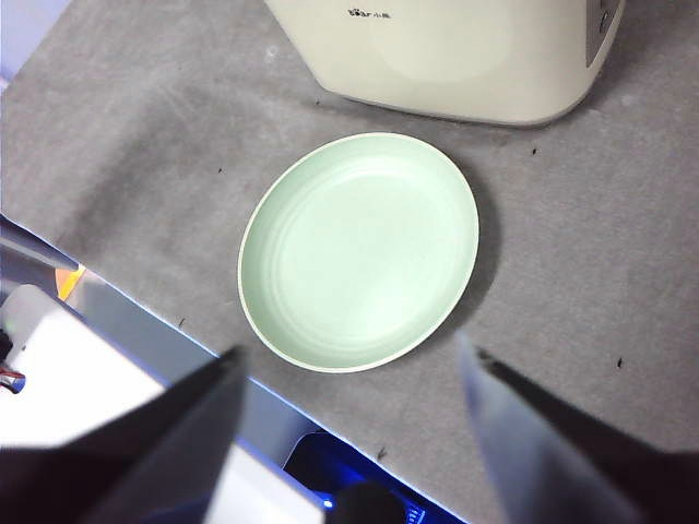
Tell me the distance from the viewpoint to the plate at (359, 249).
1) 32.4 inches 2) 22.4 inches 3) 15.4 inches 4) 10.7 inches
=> 3)
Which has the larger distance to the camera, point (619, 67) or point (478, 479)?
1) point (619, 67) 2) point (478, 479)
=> 1)
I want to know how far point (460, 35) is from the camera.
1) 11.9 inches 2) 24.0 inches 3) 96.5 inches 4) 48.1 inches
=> 1)
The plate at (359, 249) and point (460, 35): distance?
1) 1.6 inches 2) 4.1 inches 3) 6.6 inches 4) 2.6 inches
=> 3)
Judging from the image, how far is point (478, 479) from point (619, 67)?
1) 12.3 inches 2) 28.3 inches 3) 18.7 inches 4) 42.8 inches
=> 1)
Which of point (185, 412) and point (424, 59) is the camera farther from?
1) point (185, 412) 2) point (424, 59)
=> 2)
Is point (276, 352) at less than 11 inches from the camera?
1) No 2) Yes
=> 1)
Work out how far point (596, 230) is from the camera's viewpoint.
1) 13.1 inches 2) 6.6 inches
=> 1)
